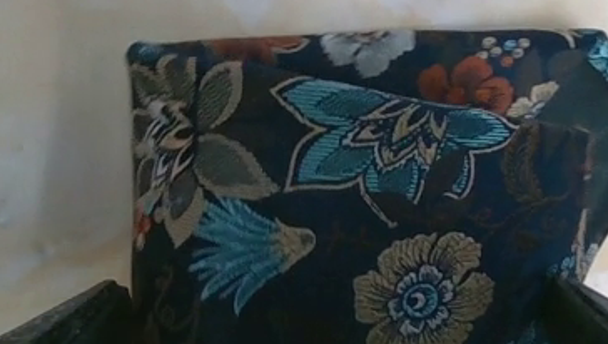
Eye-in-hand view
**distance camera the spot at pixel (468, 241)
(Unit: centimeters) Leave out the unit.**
12.5

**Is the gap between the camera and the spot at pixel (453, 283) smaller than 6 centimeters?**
Nope

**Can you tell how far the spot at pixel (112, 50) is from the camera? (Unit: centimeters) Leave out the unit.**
15.5

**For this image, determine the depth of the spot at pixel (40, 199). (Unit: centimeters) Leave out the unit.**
15.3

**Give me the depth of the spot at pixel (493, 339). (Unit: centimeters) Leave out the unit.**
12.9

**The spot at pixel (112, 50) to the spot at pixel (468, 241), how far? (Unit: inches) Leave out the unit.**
3.3

